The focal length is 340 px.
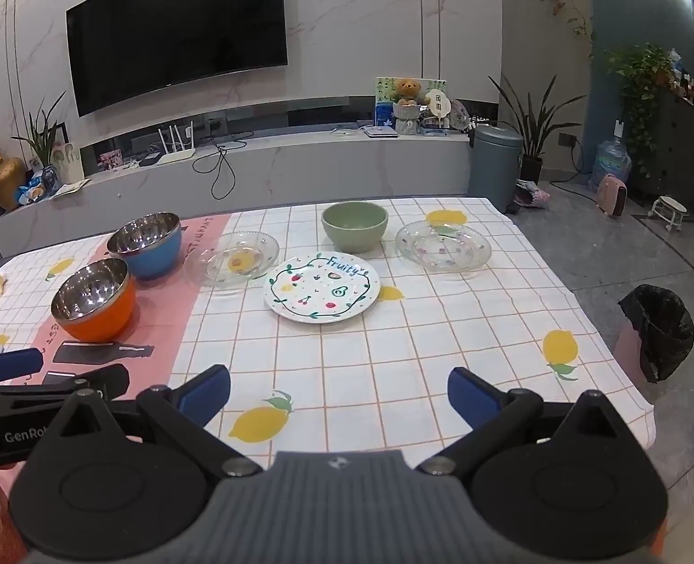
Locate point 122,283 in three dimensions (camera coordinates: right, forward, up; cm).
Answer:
(-26.6, 33.9, 0.0)

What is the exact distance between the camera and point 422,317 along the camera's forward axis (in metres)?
0.387

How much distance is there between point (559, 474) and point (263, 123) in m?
1.851

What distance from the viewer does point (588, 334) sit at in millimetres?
352

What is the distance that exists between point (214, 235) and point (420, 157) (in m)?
1.253

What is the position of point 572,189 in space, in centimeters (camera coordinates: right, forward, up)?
(150.6, 183.4, 62.3)

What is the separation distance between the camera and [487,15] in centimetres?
129.5

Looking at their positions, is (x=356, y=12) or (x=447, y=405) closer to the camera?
(x=447, y=405)

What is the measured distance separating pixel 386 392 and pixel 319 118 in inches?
65.17

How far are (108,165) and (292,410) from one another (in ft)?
6.602

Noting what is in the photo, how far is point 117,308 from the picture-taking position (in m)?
0.332

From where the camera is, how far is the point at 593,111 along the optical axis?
160.5 cm

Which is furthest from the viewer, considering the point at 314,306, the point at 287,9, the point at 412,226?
the point at 287,9

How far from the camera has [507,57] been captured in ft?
4.736

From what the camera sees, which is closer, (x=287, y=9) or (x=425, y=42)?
(x=287, y=9)

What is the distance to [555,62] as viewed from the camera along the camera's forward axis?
1.437 meters

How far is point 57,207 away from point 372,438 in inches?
82.21

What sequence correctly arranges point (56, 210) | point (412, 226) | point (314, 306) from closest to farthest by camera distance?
point (314, 306), point (412, 226), point (56, 210)

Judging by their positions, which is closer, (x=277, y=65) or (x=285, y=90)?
(x=277, y=65)

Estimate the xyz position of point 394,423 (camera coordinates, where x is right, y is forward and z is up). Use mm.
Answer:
(42, 278, -124)

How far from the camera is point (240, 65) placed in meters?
1.305

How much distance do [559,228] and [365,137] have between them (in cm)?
103.8

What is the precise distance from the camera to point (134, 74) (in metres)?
1.212
